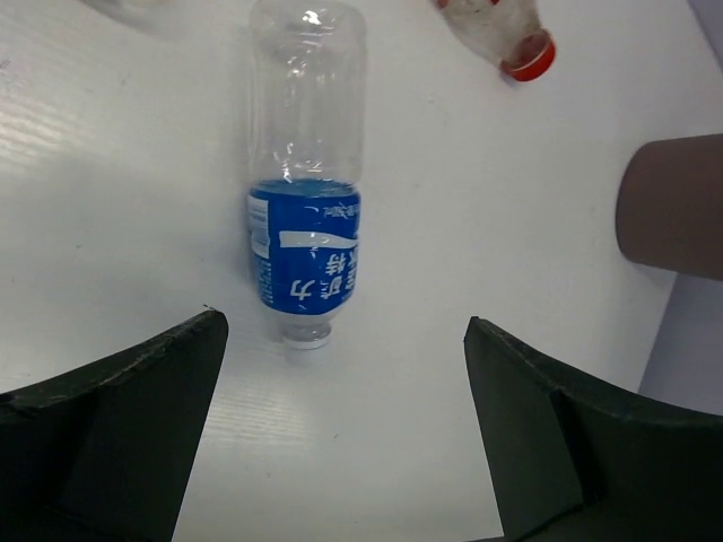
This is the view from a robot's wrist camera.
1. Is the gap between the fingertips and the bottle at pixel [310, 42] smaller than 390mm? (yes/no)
yes
